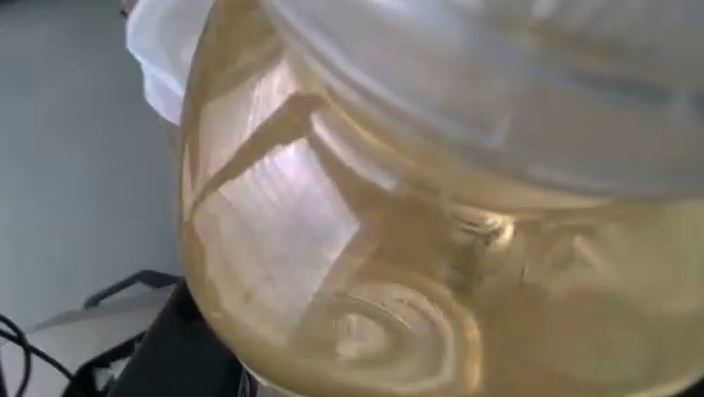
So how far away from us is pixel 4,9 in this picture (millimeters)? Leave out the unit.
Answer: 1684
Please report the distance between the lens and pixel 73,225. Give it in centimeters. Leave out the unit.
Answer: 126.6
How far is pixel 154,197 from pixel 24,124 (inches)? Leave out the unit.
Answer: 21.7
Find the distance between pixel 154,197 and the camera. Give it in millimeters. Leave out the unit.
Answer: 1303
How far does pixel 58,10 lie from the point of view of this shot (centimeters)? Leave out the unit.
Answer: 168.3
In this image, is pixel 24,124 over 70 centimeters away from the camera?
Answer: Yes.
